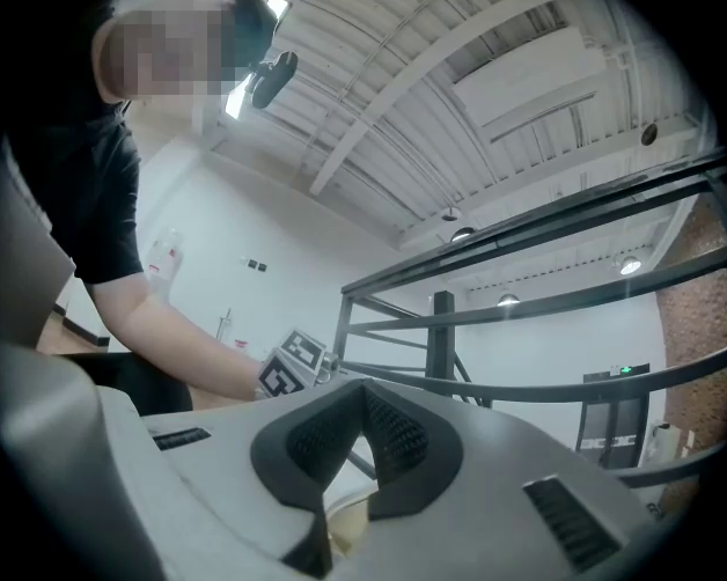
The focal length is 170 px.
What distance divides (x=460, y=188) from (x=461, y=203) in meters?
0.277

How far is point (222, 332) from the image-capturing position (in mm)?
1688

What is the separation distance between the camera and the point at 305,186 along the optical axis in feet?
8.345

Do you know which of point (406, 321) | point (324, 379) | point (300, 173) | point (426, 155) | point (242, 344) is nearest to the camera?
point (324, 379)

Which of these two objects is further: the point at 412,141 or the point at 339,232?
the point at 339,232

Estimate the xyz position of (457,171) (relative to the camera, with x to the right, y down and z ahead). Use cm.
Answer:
(139.7, -176.0, 210.4)

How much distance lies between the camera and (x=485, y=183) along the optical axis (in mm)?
2135

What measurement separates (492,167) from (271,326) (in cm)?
375.3

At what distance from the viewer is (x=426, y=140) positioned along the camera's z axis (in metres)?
1.792

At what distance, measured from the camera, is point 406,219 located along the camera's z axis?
3.209 m

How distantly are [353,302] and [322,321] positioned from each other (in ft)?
4.738

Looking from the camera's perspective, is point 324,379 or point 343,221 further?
point 343,221

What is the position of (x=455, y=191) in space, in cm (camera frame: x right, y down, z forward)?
(149.4, -161.0, 241.9)

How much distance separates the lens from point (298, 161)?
2302 millimetres

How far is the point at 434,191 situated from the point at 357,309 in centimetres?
231.6

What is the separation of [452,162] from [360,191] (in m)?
1.523

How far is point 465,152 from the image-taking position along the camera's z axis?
1793 mm

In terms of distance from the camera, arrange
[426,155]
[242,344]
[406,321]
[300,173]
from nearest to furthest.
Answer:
[406,321] → [242,344] → [426,155] → [300,173]

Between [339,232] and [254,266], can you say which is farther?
[339,232]

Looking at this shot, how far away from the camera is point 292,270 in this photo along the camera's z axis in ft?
7.561

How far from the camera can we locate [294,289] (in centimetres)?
227.2

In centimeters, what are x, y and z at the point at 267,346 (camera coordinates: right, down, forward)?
(-117.0, 69.0, 193.8)

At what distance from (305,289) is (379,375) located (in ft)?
6.426
